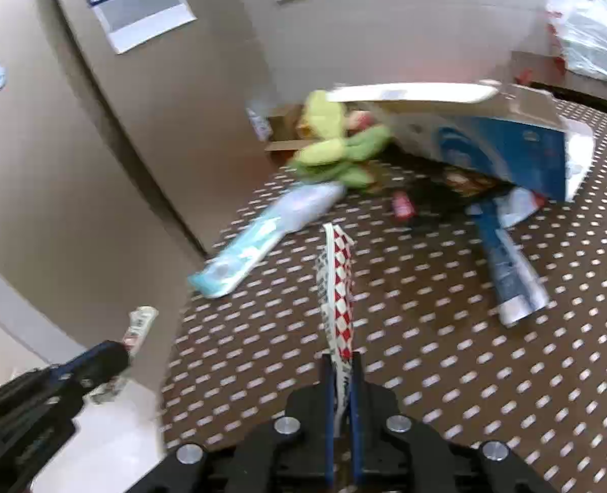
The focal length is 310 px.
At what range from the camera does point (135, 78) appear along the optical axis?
629mm

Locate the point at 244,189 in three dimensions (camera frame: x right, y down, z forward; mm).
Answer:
(-203, -198, 1061)

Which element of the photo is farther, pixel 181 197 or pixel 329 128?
pixel 181 197

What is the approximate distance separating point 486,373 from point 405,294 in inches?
2.20

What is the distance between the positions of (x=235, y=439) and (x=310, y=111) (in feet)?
0.792

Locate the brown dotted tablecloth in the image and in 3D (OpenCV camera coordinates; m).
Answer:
(587, 351), at (0.125, 0.043, 0.089)

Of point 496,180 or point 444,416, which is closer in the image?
point 444,416

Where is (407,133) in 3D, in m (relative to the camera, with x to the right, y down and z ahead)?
(0.067, -0.077, 0.192)

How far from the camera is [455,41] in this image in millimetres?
790

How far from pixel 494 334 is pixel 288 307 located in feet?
0.339

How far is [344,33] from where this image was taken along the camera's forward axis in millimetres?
969

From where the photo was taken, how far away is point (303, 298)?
16.3 cm

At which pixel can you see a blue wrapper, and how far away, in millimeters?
[511, 265], 122 millimeters

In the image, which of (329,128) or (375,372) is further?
(329,128)

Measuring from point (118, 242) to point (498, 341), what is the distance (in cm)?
80.5

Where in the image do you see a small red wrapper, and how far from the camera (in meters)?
(402, 207), 0.180 meters

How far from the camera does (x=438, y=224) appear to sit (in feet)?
0.553

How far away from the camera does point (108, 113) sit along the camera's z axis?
0.609 metres

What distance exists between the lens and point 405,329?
131 mm

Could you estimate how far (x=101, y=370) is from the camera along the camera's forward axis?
143 millimetres
